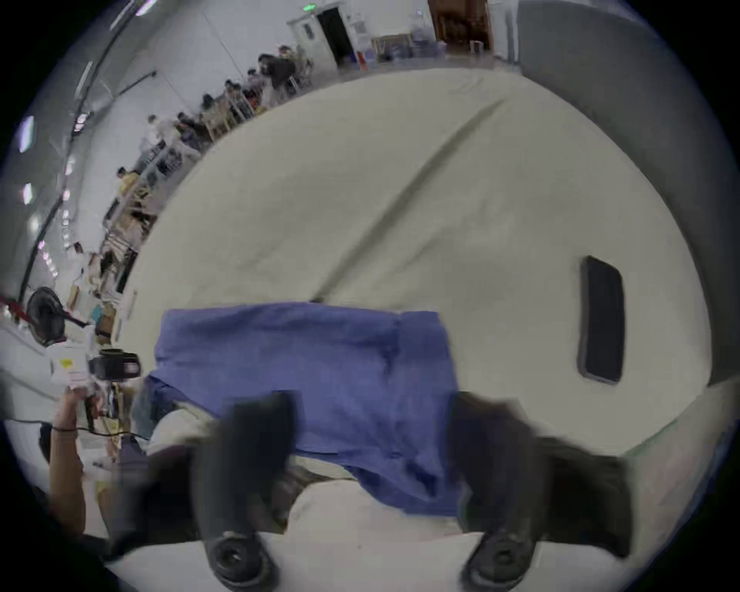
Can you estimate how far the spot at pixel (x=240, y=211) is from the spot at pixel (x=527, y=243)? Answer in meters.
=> It comes to 0.645 m.
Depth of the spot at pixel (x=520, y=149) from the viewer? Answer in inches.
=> 13.6 in, roughly.
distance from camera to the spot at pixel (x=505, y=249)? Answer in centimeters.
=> It's 26.5 cm away.
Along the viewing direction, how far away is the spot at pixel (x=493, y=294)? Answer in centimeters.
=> It's about 24.8 cm away.
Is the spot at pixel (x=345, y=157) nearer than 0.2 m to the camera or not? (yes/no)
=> No.
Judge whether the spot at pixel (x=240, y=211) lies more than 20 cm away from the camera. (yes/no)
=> Yes.
